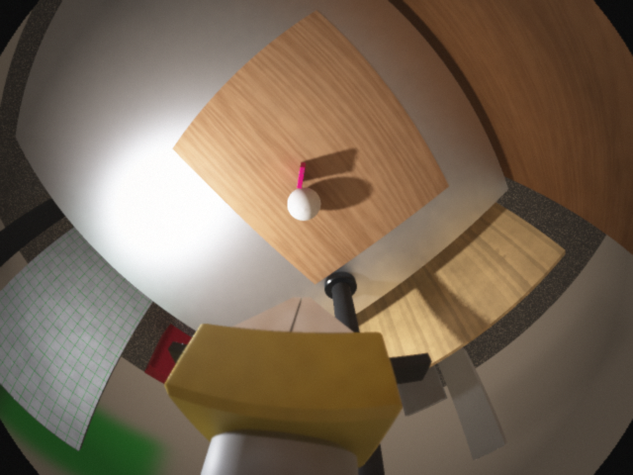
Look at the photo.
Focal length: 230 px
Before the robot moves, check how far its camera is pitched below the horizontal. 61 degrees
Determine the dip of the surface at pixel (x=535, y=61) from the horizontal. 90 degrees
